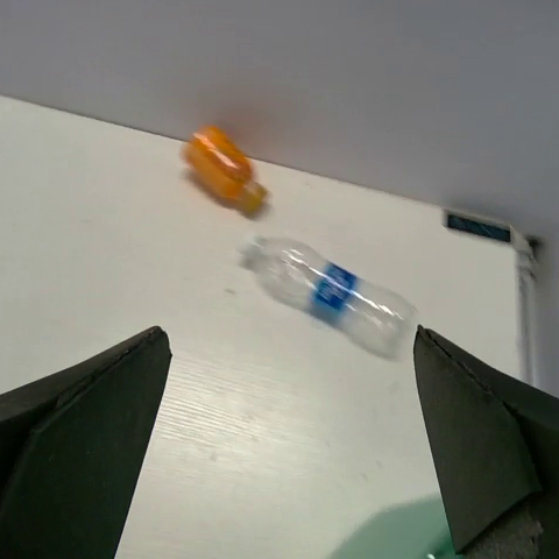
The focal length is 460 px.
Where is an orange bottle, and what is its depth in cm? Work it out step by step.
Position in the image: (220, 165)
Opposite edges: (192, 135), (259, 209)
Apparent size = sqrt((259 - 192)^2 + (209 - 135)^2) = 100 px
Actual size ≈ 12.6 cm
Depth = focal length * actual size / apparent size = 460 * 12.6 / 100 = 58.0 cm
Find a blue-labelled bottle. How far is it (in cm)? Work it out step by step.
Position in the image: (375, 317)
Opposite edges: (244, 246), (406, 335)
Apparent size = sqrt((406 - 244)^2 + (335 - 246)^2) = 185 px
Actual size ≈ 24.0 cm
Depth = focal length * actual size / apparent size = 460 * 24.0 / 185 = 59.7 cm
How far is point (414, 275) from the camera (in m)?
0.629
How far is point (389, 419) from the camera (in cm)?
53.5
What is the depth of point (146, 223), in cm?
59.5
